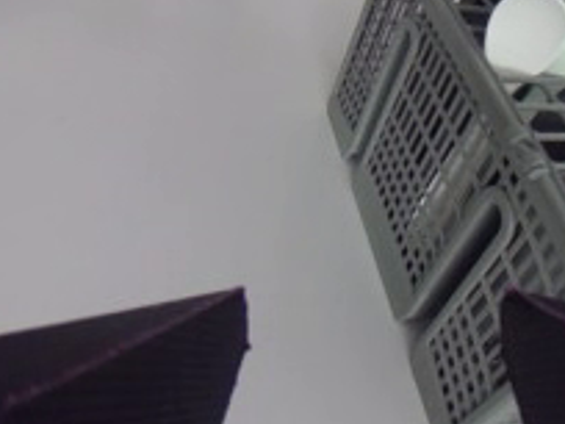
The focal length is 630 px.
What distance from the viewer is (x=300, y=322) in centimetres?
26.5

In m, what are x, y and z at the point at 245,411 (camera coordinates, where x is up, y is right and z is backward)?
(-0.076, -0.016, -0.234)

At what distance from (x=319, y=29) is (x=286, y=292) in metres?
0.214

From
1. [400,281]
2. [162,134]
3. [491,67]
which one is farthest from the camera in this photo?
[162,134]

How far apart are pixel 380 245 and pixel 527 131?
118mm

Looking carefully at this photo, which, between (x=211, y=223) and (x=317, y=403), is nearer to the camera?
(x=317, y=403)

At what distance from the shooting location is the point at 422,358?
25.1cm

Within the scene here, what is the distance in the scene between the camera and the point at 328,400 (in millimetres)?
244

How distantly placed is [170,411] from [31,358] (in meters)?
0.025

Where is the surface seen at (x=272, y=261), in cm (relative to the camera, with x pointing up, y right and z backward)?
(-2.2, -0.5, -28.3)

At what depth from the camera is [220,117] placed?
1.105 feet

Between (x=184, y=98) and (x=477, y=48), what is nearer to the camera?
(x=477, y=48)

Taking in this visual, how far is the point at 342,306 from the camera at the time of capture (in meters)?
0.275

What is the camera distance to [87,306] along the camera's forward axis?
0.247m

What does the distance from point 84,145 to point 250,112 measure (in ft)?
0.312

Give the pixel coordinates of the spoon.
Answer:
(544, 26)

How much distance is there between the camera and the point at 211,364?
0.103 m

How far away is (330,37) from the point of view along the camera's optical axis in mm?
413
